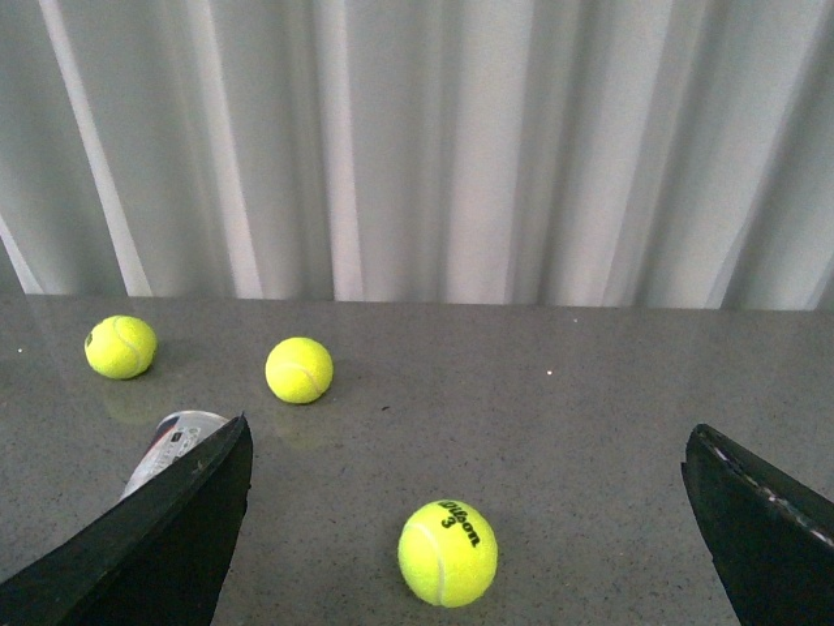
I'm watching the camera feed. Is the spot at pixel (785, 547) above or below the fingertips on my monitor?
Below
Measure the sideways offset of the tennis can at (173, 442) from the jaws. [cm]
Left by 19.2 cm
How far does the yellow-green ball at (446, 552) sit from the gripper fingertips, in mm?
243 mm
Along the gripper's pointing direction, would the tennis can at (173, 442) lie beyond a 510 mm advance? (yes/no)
No
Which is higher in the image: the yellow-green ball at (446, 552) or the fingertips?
The fingertips
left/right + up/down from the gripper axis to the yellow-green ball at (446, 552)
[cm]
Right by 0.9 cm, then down by 20.9 cm
